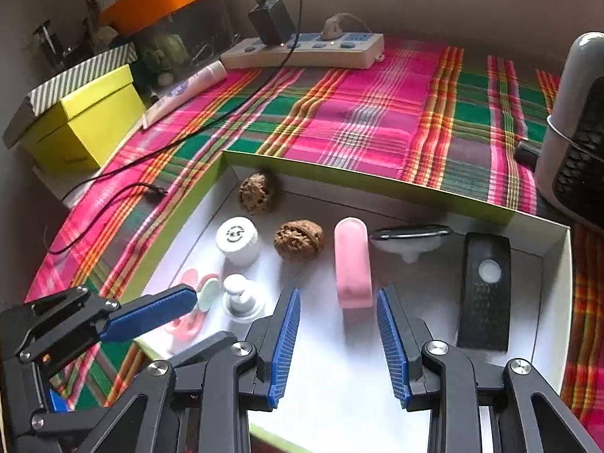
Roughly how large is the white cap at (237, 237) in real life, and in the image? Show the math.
True size ~ 3.1 cm
Edge pixels: (237, 217), (237, 265)
Size in pixels = 265 - 217 = 48 px
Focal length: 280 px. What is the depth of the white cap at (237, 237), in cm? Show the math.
Distance from the camera = focal length * true size / size in pixels = 280 * 3.1 / 48 = 18.1 cm
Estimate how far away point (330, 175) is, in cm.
17.2
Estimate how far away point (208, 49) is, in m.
0.44
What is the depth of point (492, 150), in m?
0.20
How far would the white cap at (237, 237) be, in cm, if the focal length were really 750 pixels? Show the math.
Distance from the camera = focal length * true size / size in pixels = 750 * 3.1 / 48 = 48.4 cm
